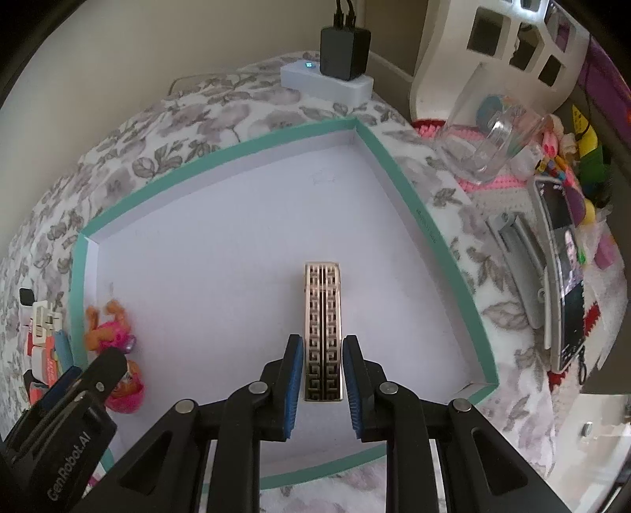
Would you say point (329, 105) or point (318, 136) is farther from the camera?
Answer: Point (329, 105)
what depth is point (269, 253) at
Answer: 16.7 centimetres
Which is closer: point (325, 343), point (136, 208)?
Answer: Point (325, 343)
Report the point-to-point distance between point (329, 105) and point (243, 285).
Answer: 22.5 centimetres
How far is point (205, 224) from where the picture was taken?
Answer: 17.6 centimetres
